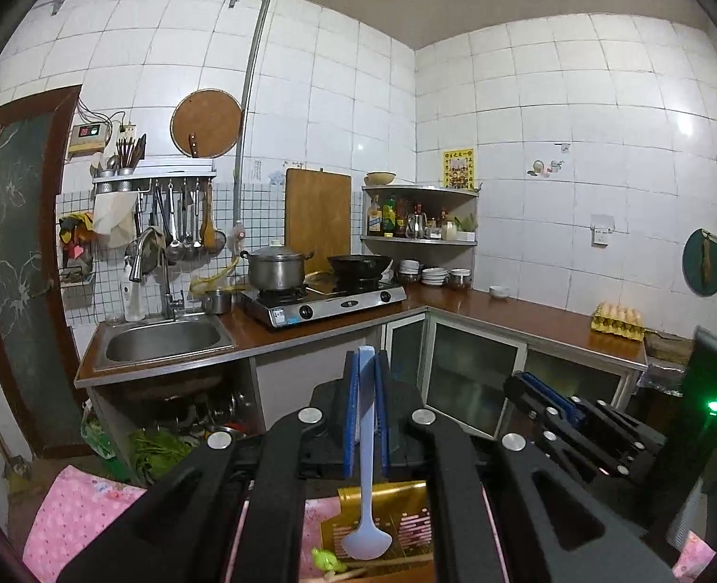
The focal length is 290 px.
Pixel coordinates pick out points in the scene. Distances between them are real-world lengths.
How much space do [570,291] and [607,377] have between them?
2.204 feet

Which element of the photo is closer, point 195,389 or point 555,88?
point 195,389

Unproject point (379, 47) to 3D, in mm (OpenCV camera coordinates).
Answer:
(143, -1807, 1597)

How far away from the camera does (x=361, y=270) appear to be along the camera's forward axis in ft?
4.48

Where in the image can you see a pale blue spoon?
(366, 540)

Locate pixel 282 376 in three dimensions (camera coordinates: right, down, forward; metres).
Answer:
(-0.286, 0.319, 1.036)

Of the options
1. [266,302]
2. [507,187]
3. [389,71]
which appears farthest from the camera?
[389,71]

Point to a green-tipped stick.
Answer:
[328, 561]

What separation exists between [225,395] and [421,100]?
7.779 feet

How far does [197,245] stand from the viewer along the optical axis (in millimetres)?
1121

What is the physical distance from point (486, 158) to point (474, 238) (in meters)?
0.54

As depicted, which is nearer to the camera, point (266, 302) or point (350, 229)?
point (266, 302)

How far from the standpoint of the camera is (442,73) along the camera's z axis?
169.3cm

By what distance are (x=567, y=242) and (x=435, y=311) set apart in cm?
87.3

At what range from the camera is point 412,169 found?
203.5 cm

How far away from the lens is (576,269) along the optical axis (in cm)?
128.4

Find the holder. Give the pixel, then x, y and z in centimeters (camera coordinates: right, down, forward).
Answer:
[404,521], at (4.7, 24.7, 23.8)

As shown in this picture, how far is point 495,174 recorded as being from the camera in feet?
5.21

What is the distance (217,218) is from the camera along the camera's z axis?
123.1 centimetres

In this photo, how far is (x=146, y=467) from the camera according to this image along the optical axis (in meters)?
0.73
